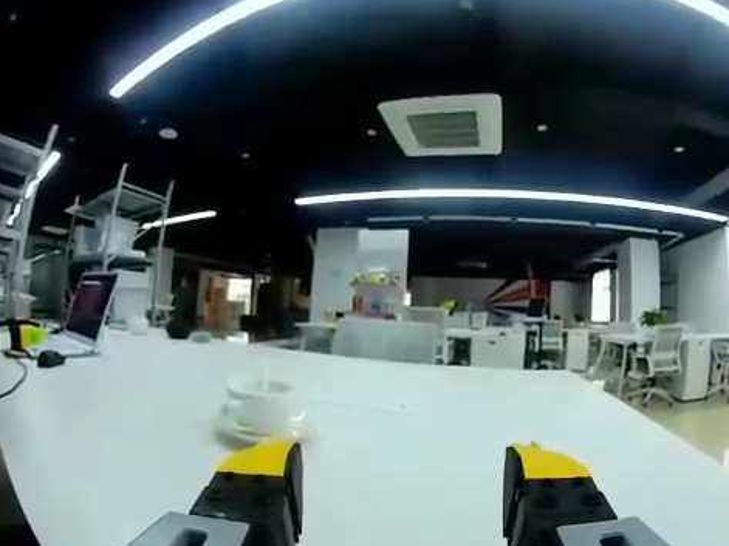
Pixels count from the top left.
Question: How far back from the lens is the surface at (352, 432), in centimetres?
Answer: ~45.7 cm.

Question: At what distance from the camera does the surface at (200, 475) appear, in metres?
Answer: ~0.270 m.

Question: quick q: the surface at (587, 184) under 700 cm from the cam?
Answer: Yes.

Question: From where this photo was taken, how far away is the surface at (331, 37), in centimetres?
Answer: ~181.3 cm.

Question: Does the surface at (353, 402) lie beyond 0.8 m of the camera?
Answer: No.

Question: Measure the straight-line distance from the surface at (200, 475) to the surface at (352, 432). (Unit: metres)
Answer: ~0.249 m.

